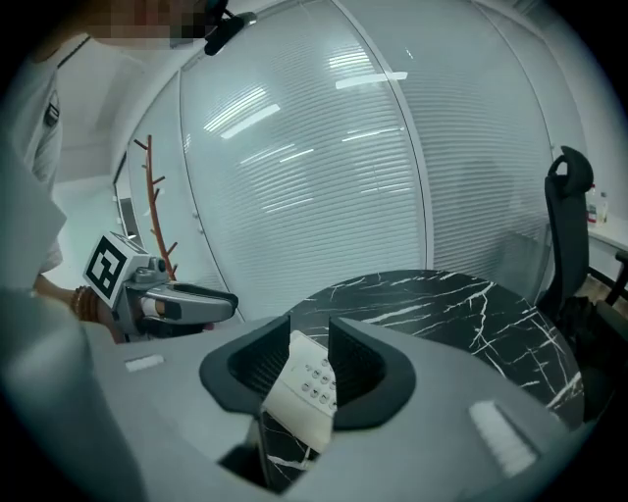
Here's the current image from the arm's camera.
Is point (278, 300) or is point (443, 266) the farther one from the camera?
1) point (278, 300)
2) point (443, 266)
1
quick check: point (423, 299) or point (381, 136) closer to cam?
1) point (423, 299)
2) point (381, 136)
1
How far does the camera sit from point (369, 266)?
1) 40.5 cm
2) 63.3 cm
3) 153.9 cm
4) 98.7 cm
2
